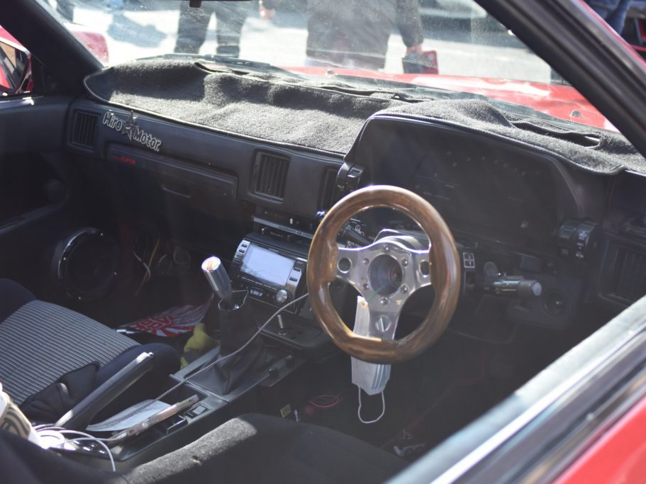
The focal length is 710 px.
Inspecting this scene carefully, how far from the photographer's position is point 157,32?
3.57 m

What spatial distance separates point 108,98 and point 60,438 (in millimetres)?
1908

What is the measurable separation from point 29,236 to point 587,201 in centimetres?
228

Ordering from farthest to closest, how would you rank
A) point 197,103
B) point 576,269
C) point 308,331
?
point 197,103
point 308,331
point 576,269

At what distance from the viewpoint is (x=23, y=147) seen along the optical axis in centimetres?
308

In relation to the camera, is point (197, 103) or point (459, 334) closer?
point (459, 334)

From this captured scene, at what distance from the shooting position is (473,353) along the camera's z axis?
262cm

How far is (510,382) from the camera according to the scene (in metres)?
2.56

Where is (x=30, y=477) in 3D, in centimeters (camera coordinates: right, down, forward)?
(-38, 31, 92)

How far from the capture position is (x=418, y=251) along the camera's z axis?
5.28 ft

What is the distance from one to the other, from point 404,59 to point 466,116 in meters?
1.28

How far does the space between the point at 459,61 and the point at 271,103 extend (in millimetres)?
1209

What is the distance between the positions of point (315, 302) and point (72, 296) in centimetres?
182

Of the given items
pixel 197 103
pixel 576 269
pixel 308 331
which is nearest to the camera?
pixel 576 269

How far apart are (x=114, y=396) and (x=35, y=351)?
362 mm

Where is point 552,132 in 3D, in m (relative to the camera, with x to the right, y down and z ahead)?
(0.75, -0.35, 2.31)

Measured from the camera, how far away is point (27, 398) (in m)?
2.06

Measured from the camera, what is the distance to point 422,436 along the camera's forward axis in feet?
8.72

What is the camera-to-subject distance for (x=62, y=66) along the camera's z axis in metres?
3.26

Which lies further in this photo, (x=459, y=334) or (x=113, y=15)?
(x=113, y=15)

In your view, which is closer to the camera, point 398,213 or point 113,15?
point 398,213

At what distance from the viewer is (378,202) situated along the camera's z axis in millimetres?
1603

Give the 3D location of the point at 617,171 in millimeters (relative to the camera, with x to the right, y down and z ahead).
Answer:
(810, -195, 1960)
